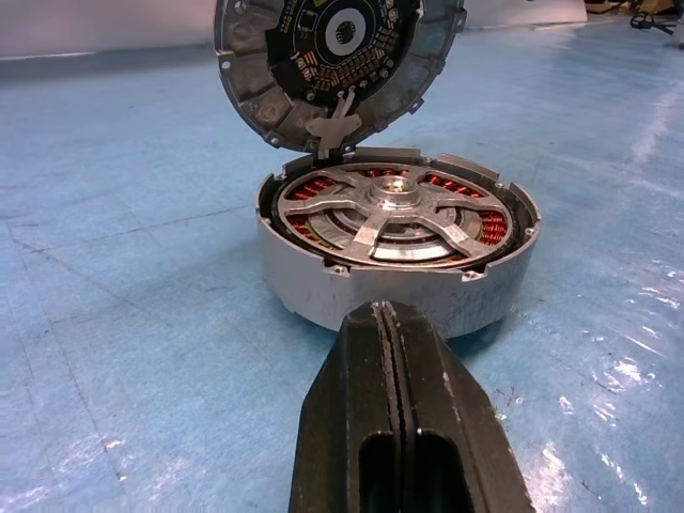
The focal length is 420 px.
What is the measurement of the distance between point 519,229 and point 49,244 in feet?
0.603

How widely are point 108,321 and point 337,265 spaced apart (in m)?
0.083

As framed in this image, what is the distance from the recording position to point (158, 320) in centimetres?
14.0

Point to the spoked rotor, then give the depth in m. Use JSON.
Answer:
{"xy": [390, 213], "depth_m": 0.132}

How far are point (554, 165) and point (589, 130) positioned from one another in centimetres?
8.6

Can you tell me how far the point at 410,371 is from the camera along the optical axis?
0.071 metres

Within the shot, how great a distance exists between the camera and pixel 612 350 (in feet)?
0.448

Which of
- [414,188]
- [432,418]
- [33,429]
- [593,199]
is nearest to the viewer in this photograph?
[432,418]

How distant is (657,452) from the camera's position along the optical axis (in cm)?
10.7

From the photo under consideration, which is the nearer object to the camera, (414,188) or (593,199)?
(414,188)

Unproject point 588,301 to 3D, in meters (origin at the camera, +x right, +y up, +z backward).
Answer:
(0.092, -0.016, -0.156)

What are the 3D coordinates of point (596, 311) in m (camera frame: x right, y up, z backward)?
(0.093, -0.019, -0.152)

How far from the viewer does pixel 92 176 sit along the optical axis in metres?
0.223

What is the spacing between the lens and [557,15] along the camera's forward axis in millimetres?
814

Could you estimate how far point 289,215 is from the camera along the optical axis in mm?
136

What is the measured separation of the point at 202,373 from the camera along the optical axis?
12.3 centimetres

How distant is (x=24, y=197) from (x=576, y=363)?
9.85 inches

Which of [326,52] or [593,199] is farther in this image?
[593,199]
